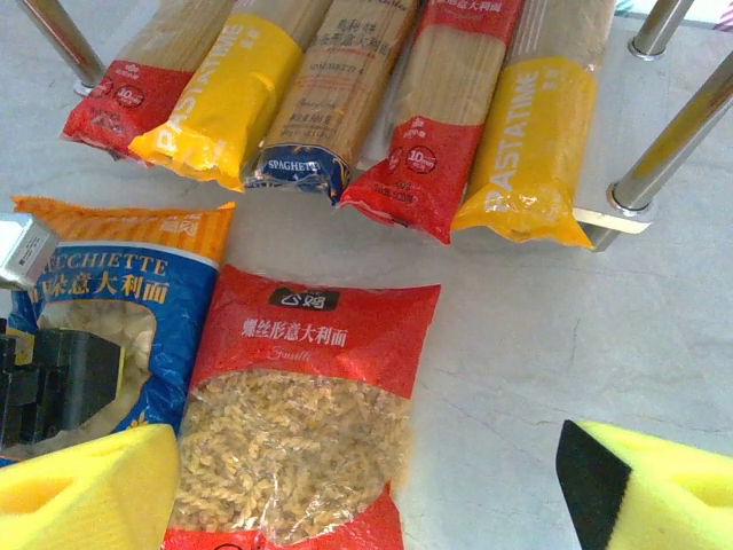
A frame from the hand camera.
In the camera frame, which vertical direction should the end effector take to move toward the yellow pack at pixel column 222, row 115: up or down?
Up
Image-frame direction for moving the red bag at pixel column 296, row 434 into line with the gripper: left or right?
Right
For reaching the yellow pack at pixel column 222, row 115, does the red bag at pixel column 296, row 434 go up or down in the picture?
Up
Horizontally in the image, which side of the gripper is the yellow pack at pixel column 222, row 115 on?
Left
